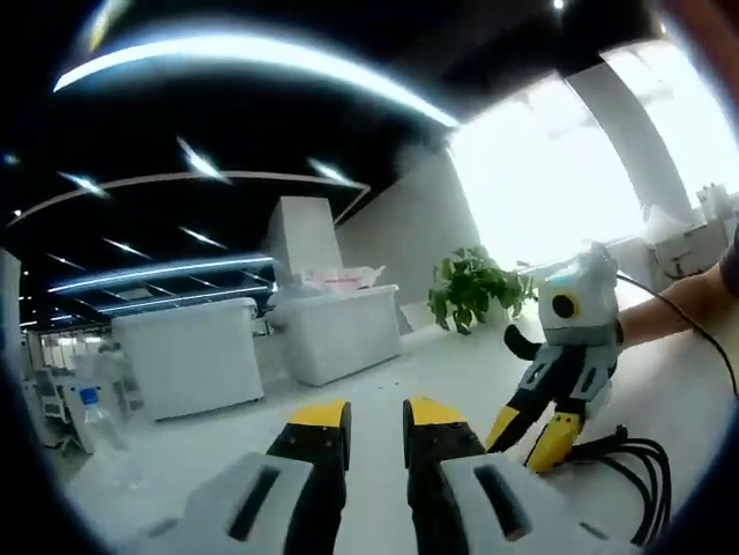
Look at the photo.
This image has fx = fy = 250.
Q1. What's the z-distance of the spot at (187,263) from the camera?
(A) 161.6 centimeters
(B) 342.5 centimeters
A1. (B)

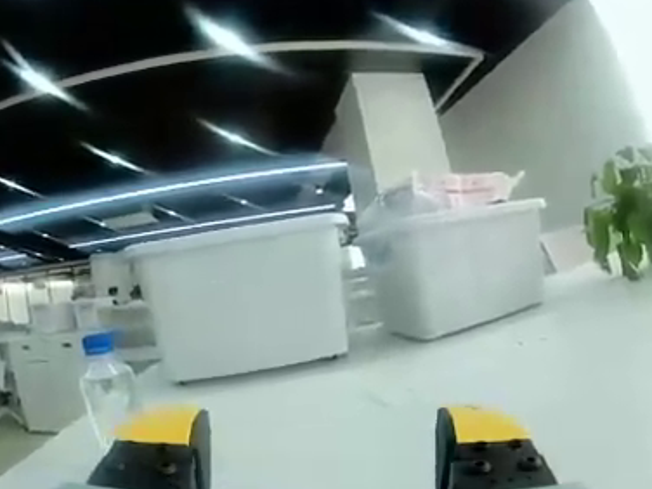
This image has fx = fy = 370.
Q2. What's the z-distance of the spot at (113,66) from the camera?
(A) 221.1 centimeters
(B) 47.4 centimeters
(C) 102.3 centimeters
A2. (A)

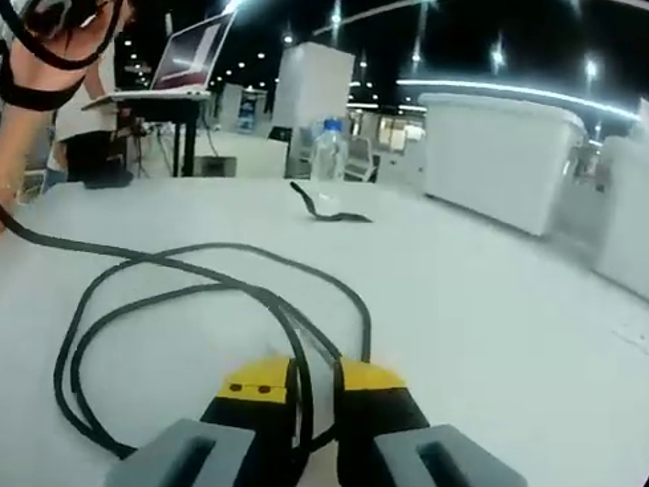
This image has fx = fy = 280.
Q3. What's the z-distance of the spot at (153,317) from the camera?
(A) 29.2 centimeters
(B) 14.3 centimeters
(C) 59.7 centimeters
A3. (B)

